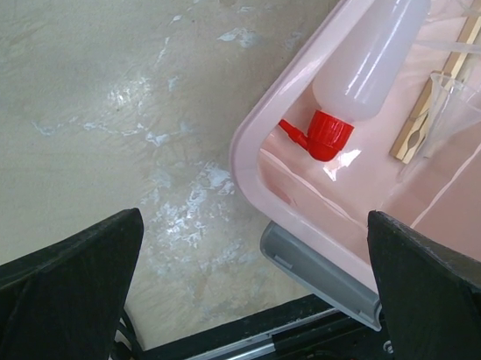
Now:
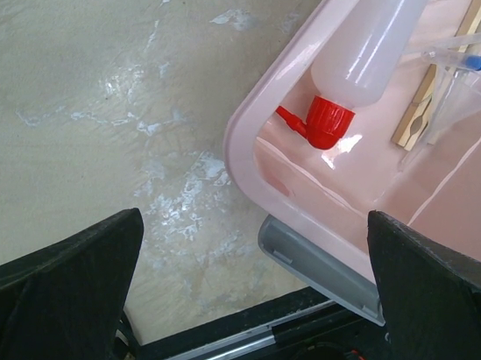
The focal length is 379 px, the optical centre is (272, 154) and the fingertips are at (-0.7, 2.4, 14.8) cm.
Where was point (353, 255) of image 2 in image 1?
[353, 263]
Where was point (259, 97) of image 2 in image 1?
[264, 110]
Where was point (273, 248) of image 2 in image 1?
[274, 253]
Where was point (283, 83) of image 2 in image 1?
[286, 98]
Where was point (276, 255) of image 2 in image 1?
[277, 260]
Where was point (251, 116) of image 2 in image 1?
[255, 128]
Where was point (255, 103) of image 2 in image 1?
[260, 116]
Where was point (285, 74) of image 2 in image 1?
[287, 89]
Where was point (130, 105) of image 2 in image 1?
[139, 116]
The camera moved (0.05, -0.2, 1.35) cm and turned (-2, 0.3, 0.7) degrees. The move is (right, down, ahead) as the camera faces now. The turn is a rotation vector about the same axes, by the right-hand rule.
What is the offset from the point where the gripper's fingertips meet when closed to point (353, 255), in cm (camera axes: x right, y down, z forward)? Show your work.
Match in image 1: (353, 263)
Lens distortion: small
With the camera's turn undone = (353, 263) rotated by (2, -0.3, -0.7) degrees = (351, 248)
Shift in y = 248 − 255 = -7 px, too small to triangulate
Estimated depth ≈ 20.4 cm
Right of the camera = (x − centre x) × depth ÷ focal length = (353 − 272) × 20.4 ÷ 379 = 4.4 cm
Down from the camera = (y − centre y) × depth ÷ focal length = (255 − 154) × 20.4 ÷ 379 = 5.4 cm
From the fingertips = (right, down, depth) − fingertips = (4.4, 5.4, 20.4) − (-0.7, 2.4, 14.8) = (5.1, 3.0, 5.6) cm
Between the fingers? no
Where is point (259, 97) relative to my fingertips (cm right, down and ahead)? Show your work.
Match in image 1: (264, 110)
Lens distortion: small
With the camera's turn undone = (264, 110) rotated by (2, -0.3, -0.7) degrees = (261, 97)
Shift in x = 261 − 259 = 2 px, too small to triangulate
Estimated depth ≈ 17.2 cm
Right of the camera = (x − centre x) × depth ÷ focal length = (259 − 272) × 17.2 ÷ 379 = -0.6 cm
Down from the camera = (y − centre y) × depth ÷ focal length = (97 − 154) × 17.2 ÷ 379 = -2.6 cm
From the fingertips = (right, down, depth) − fingertips = (-0.6, -2.6, 17.2) − (-0.7, 2.4, 14.8) = (0.1, -5.0, 2.4) cm
Between the fingers? no
